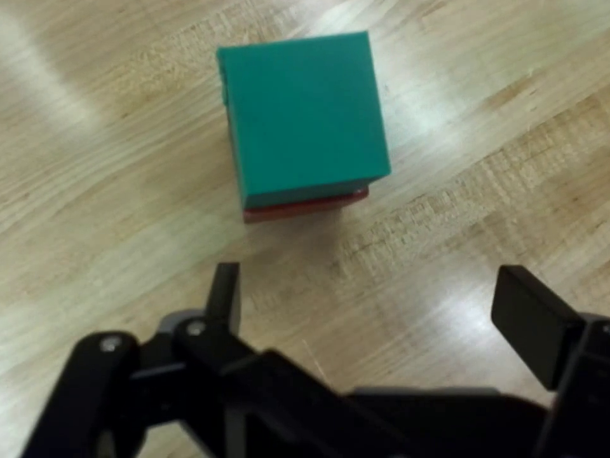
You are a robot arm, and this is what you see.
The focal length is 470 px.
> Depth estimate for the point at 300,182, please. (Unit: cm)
14.1 centimeters
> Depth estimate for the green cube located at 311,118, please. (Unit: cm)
14.1 centimeters
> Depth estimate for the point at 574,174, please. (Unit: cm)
25.3 centimeters
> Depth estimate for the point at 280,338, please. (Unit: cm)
23.0 centimeters
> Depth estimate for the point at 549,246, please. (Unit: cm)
25.0 centimeters
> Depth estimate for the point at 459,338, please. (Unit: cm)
24.1 centimeters
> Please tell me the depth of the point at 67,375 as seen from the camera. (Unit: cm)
9.2 centimeters
